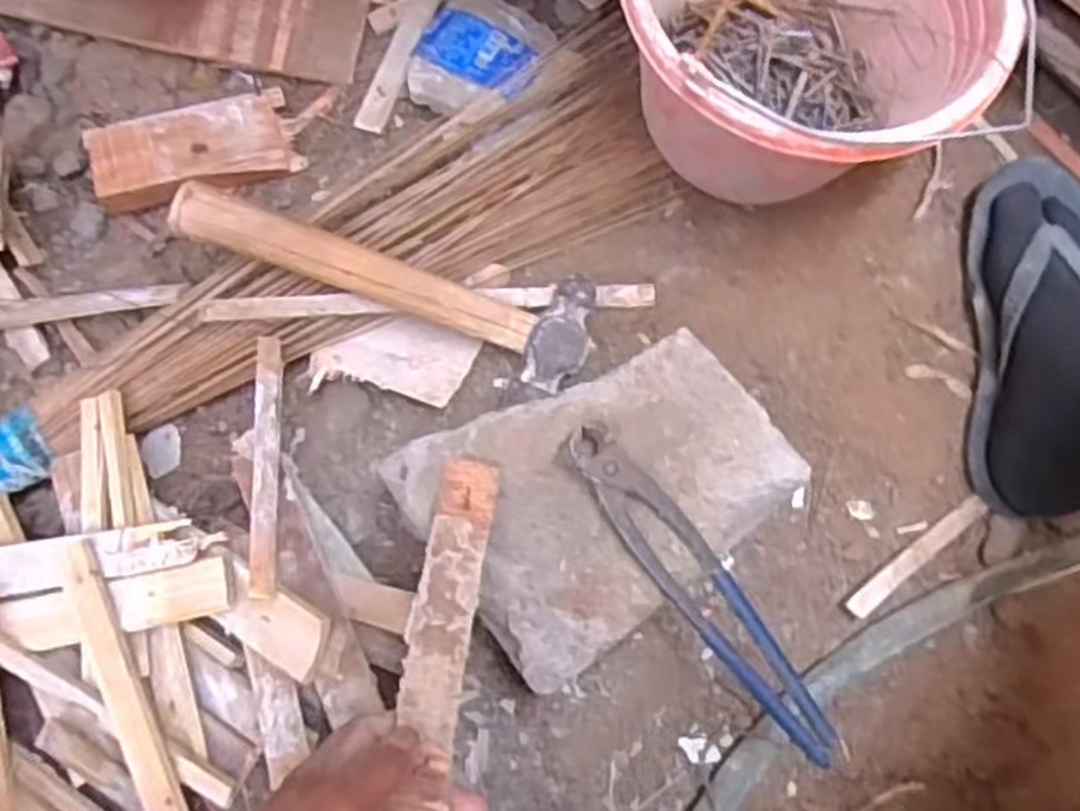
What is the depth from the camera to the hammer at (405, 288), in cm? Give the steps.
Opposite edges: (179, 188), (584, 364)
Physical size parallel to the image plane ≈ 29.9 cm
Size in pixels = √((584 − 179)² + (364 − 188)²) = 442 px
Focal length ≈ 930 px
Depth = focal length × physical size ÷ size in pixels = 930 × 29.9 ÷ 442 = 62.9 cm
